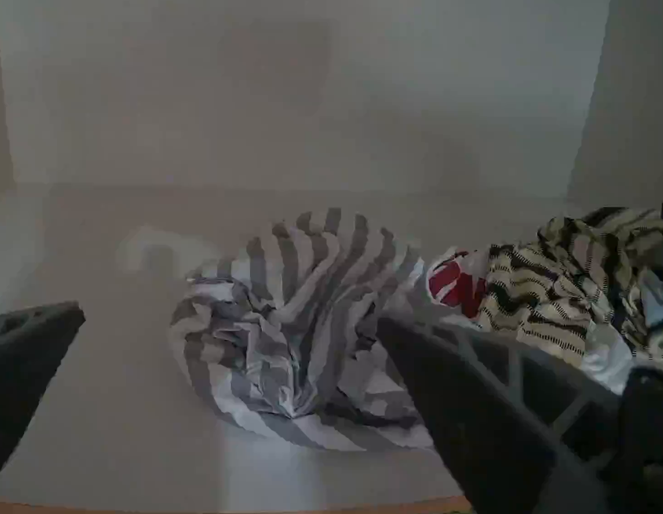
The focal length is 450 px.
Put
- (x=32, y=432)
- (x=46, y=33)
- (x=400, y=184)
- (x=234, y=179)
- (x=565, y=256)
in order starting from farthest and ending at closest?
(x=400, y=184)
(x=234, y=179)
(x=46, y=33)
(x=565, y=256)
(x=32, y=432)

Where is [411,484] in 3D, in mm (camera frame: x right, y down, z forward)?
(53, 144, 296)

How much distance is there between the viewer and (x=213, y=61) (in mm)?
589

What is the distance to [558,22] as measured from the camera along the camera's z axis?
2.276ft

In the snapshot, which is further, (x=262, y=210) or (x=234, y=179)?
(x=234, y=179)

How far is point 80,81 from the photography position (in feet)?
1.80

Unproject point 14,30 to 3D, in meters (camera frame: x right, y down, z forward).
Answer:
(-0.433, -0.310, 0.490)

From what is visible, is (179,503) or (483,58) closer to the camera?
(179,503)

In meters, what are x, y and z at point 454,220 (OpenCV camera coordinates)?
(0.185, -0.051, 0.695)

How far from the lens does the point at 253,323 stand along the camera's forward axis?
31.8cm

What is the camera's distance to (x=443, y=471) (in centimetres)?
30.6

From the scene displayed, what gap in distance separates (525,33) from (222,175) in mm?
530

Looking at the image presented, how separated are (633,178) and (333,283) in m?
0.60

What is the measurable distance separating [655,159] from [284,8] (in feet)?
1.96

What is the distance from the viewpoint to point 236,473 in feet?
0.91

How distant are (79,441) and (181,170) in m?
0.47

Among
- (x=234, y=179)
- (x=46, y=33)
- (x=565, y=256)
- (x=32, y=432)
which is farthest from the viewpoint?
(x=234, y=179)

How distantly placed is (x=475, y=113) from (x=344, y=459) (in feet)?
1.99

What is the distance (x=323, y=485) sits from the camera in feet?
0.93

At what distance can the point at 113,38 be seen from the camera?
535 mm

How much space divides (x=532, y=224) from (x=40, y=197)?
744mm

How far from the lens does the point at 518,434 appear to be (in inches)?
2.90

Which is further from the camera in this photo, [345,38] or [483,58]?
[483,58]
